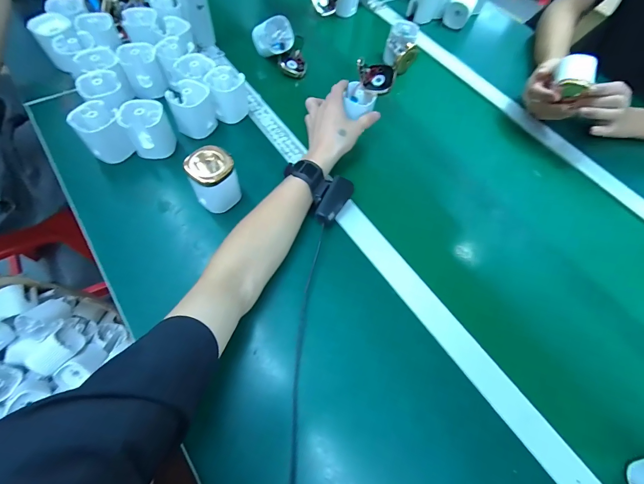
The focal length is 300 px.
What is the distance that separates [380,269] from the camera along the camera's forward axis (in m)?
0.412

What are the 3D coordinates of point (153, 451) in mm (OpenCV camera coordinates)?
(-107, 133, 190)

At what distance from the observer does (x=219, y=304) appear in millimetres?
299

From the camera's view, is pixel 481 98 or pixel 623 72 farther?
pixel 623 72

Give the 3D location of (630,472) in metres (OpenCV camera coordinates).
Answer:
(0.340, 0.253, 0.330)

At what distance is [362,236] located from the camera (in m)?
0.433

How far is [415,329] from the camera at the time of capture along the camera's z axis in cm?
38.8

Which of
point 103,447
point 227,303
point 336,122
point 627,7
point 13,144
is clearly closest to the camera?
point 103,447

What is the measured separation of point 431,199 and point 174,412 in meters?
0.519

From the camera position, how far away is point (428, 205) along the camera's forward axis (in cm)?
57.2

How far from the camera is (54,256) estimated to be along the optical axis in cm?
104.9

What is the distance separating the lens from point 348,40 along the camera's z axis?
0.756m

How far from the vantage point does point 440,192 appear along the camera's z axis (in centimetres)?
57.0

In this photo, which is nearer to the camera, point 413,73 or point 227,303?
point 227,303

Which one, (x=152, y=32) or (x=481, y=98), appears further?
(x=481, y=98)

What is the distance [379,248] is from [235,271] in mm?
208

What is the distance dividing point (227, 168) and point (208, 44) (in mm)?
366

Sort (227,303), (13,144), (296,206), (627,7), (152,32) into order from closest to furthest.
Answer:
(227,303) → (296,206) → (152,32) → (13,144) → (627,7)

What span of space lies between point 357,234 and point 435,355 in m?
0.188

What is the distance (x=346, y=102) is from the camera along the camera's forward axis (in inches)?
19.19

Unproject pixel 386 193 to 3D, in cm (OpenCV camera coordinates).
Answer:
(12.4, -9.4, 57.9)

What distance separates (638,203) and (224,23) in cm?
111.5

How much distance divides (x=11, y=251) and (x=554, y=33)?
133.9 cm
